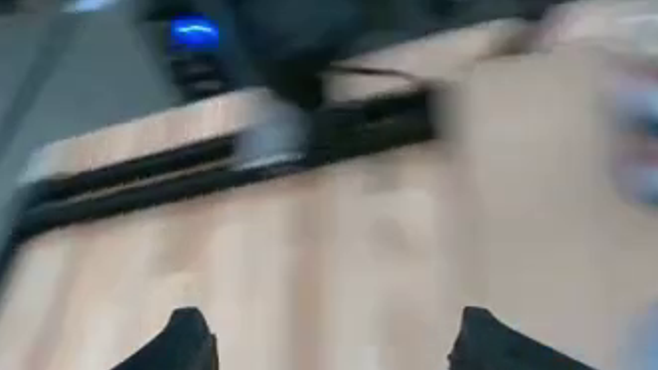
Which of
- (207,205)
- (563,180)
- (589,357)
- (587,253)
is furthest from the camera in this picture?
(207,205)

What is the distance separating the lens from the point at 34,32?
379.0 centimetres

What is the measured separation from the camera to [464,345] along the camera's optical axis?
0.097 meters

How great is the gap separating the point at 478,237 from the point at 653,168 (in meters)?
0.085

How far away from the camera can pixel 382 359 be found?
0.471m

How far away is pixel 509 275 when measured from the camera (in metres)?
0.315

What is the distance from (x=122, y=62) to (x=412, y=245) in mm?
2832

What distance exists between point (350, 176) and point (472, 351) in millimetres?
547

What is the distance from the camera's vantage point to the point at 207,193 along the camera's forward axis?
2.243ft

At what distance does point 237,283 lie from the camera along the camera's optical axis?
1.878 ft

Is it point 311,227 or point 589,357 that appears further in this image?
point 311,227

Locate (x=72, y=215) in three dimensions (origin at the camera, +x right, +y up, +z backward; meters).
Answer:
(-0.292, -0.035, -0.709)

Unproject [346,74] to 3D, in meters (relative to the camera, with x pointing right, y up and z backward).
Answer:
(0.018, 0.124, -0.747)

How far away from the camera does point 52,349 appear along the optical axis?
571 millimetres

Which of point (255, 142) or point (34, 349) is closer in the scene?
point (34, 349)

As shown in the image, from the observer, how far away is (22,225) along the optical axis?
71.4 centimetres

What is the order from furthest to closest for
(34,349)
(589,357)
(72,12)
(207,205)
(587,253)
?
(72,12), (207,205), (34,349), (587,253), (589,357)

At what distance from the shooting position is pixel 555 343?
11.11 inches

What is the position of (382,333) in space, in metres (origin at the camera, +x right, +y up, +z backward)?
(0.040, -0.113, -0.488)

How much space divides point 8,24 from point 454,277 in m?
4.268

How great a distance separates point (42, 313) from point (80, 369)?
0.335ft

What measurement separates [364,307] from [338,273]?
0.152 feet

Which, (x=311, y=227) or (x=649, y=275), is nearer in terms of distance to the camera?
(x=649, y=275)
